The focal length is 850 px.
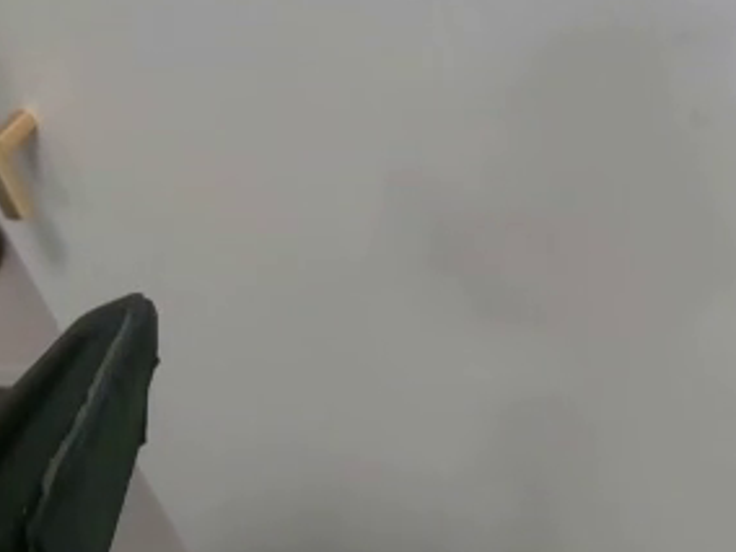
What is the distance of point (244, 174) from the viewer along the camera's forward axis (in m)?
0.337

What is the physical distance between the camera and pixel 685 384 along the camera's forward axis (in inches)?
14.22

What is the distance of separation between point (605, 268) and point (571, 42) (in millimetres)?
94

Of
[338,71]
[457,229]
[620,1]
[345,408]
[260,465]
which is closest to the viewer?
[620,1]

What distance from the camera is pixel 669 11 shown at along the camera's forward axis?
262 millimetres

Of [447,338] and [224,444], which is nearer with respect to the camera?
[447,338]

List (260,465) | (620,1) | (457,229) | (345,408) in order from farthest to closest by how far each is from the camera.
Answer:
(260,465) > (345,408) > (457,229) > (620,1)

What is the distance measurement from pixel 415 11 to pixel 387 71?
0.93 inches

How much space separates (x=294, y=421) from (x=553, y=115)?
0.709 ft

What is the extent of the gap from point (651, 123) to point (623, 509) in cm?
22.6

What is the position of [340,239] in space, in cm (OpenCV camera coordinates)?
(-1.1, -1.4, 34.8)

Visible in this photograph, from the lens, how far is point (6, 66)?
1.067ft

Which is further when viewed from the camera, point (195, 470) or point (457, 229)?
point (195, 470)

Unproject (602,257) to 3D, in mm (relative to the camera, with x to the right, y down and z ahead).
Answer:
(90, -7, 326)

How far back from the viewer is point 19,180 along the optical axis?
1.141 feet

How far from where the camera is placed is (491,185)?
12.42 inches

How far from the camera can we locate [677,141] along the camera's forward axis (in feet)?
0.946

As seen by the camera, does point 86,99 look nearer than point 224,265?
Yes

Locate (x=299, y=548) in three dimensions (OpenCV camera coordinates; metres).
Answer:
(-0.042, 0.168, 0.518)

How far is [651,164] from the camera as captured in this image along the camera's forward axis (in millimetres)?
296

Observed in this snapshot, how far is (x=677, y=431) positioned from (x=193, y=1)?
0.892ft

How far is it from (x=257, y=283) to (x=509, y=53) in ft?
0.500

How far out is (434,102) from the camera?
29.9 centimetres
